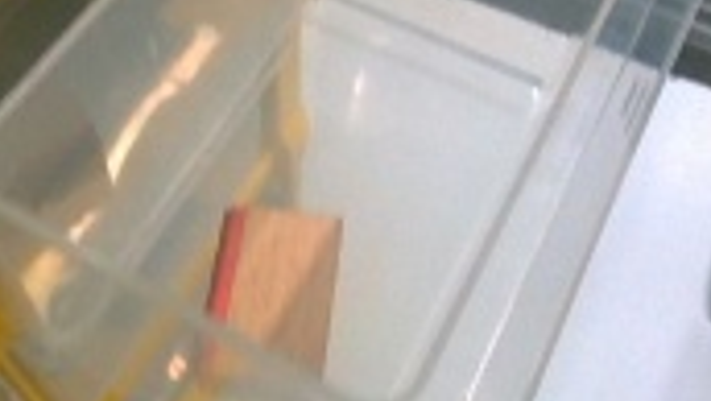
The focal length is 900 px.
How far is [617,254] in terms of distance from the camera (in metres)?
0.444

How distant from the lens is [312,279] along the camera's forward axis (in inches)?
7.15

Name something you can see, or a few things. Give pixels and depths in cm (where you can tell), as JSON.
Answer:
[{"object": "small block", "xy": [274, 291], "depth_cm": 17.7}, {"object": "pulled-out clear drawer", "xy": [493, 121]}]

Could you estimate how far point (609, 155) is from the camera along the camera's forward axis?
152 millimetres

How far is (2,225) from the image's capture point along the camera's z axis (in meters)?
0.127

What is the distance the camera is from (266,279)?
177 mm

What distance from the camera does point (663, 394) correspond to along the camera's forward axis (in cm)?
41.4

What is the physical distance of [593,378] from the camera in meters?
0.415

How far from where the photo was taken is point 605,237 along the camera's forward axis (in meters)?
0.447
